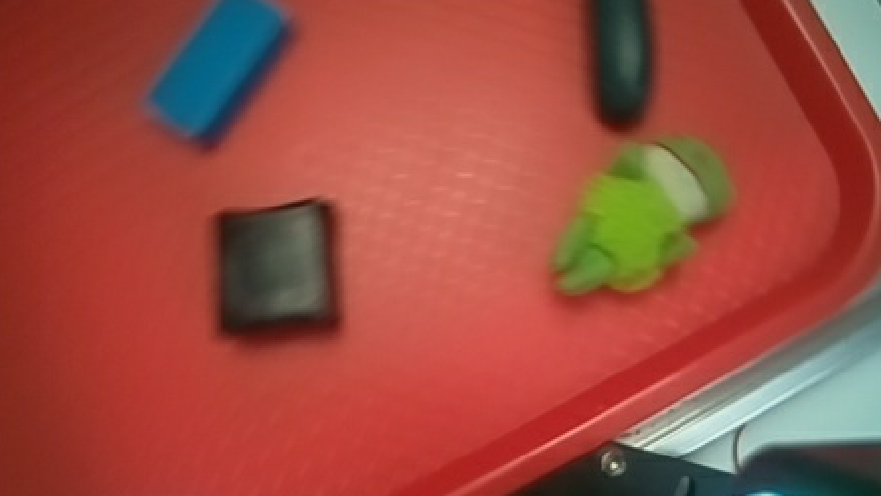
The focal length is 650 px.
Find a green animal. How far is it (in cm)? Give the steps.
Location: (664, 186)
Edges: (564, 293), (710, 148)
Size in pixels = √((710 − 564)² + (293 − 148)²) = 206 px
Actual size ≈ 7.4 cm
Depth = focal length × actual size ÷ size in pixels = 650 × 7.4 ÷ 206 = 23.3 cm
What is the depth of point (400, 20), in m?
0.264
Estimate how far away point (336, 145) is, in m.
0.260
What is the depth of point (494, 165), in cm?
26.1
